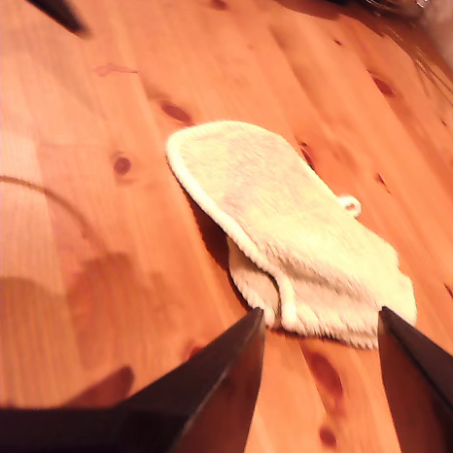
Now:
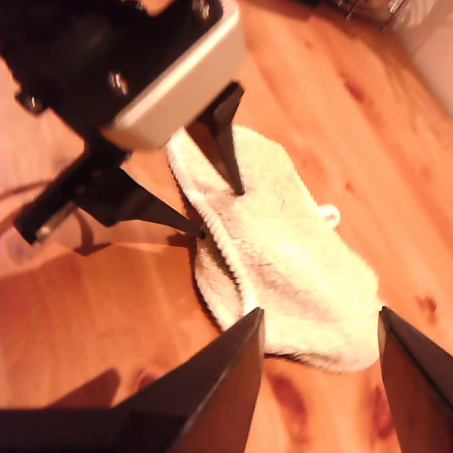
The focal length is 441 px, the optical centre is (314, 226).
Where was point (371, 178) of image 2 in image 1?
[401, 170]
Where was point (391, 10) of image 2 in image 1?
[420, 6]
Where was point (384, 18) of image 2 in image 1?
[414, 15]
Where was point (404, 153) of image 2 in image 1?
[434, 146]
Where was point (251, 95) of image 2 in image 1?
[284, 93]
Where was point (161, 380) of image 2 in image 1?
on the gripper
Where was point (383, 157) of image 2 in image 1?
[413, 150]
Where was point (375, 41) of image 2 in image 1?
[404, 37]
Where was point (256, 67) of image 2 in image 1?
[289, 65]
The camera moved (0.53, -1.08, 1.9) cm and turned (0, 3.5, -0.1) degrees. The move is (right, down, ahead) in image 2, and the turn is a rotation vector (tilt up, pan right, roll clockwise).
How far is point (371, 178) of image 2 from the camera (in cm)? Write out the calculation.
Match in image 1: (401, 170)
Lens distortion: small
Corrected for the turn = (401, 170) rotated by (0, -3.5, 0.1) degrees = (373, 171)
Parallax in y = 171 − 178 = -7 px, too small to triangulate
Estimated depth ≈ 51.4 cm
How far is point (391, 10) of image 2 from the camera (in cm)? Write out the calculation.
Match in image 1: (420, 6)
Lens distortion: small
Corrected for the turn = (420, 6) rotated by (0, -3.5, 0.1) degrees = (392, 9)
Parallax in x = 392 − 391 = 1 px, too small to triangulate
Estimated depth ≈ 78.2 cm
